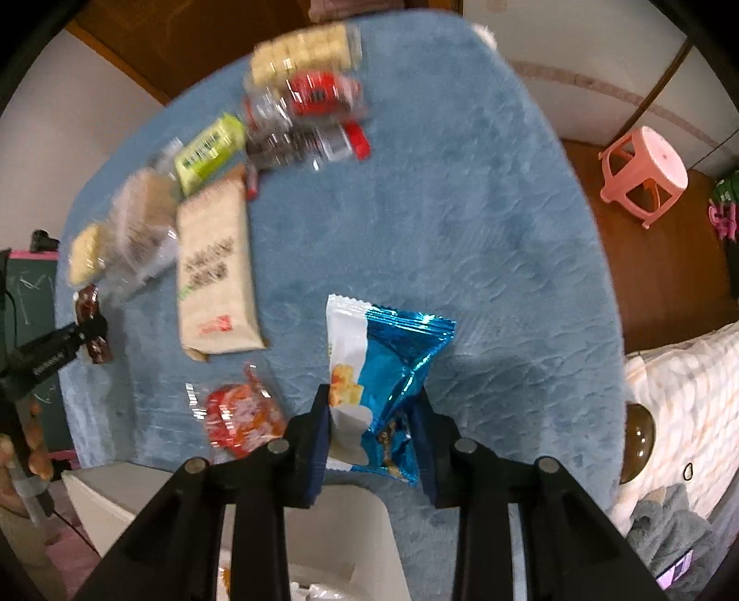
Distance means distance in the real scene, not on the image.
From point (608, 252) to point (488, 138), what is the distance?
0.94 meters

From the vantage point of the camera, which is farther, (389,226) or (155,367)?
(155,367)

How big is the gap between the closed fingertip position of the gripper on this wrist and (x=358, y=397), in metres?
0.03

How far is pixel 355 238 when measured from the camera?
0.15 meters

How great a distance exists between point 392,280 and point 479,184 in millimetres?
78

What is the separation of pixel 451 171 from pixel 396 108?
0.211 ft

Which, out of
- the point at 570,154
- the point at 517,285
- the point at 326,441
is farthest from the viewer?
the point at 570,154

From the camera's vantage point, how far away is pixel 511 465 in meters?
0.07

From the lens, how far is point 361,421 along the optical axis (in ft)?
0.32

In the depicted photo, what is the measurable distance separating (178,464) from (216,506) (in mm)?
173

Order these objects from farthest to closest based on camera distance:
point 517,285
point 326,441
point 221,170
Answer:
point 221,170
point 517,285
point 326,441

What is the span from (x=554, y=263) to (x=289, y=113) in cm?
18.2

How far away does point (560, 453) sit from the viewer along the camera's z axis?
0.12 meters

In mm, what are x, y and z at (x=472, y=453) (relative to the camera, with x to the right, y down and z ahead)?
(29, 39, 71)

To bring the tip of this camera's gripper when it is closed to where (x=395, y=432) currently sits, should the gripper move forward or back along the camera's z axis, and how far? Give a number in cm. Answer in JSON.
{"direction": "back", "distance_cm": 2.6}

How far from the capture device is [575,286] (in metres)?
0.13

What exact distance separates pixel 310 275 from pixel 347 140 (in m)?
0.09

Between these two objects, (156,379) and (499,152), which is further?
(156,379)

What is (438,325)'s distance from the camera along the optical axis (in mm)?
99

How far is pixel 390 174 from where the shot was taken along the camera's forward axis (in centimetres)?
15.1

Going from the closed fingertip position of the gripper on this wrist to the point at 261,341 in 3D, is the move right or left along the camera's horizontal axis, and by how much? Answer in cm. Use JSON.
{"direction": "left", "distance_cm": 6.4}

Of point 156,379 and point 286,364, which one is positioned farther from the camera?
point 156,379

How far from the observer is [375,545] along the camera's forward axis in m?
0.10

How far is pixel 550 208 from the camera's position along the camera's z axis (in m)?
0.13

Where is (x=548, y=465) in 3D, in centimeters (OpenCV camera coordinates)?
(5.1, 4.2, 6.0)

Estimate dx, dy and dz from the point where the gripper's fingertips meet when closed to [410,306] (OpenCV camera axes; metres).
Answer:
(0.020, -0.043, 0.017)

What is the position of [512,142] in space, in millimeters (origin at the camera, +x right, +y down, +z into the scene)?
(92, -113, 139)
